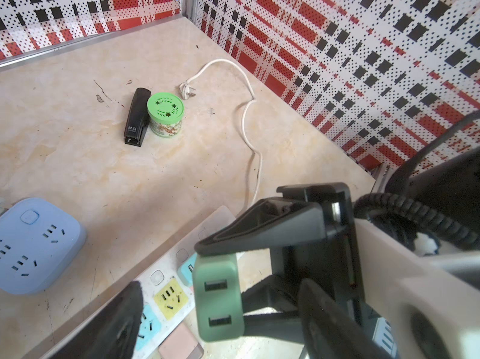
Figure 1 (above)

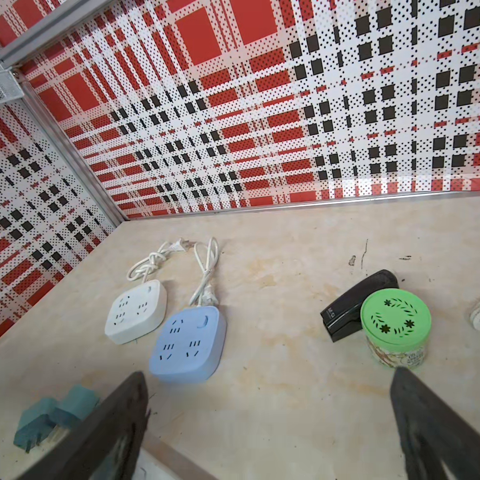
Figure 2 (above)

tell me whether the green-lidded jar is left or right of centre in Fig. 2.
right
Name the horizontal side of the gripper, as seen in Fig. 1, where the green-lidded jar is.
left
